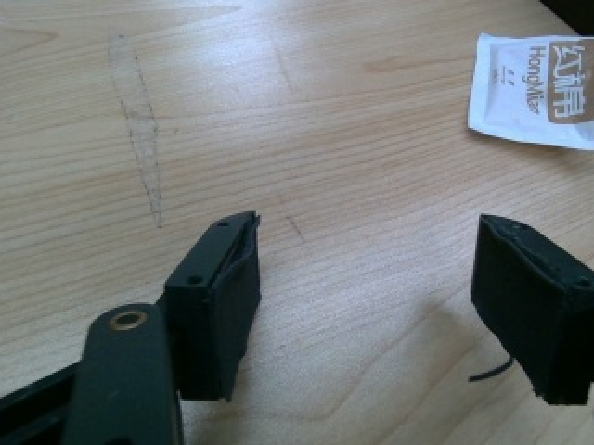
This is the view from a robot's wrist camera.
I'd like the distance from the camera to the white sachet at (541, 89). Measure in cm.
14.8 cm

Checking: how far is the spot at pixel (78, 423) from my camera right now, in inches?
2.0 in

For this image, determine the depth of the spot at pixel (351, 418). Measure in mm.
95 mm

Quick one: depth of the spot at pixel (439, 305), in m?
0.110 m

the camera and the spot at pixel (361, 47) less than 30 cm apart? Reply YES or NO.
YES

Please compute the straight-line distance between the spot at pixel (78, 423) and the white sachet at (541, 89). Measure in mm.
173 mm

